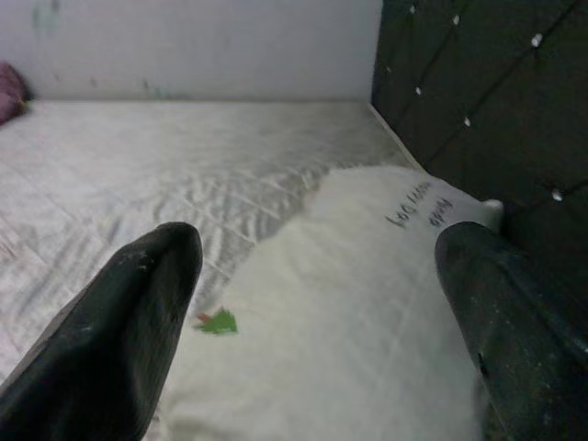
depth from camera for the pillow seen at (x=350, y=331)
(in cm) Depth: 34.8 cm.
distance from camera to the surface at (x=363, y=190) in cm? 55.6 cm, roughly.
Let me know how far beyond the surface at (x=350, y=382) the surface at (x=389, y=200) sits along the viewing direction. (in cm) Roughly 20.6 cm.
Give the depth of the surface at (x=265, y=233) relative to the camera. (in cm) The depth is 71.9 cm.
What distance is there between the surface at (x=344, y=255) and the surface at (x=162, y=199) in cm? Approximately 51.9 cm.
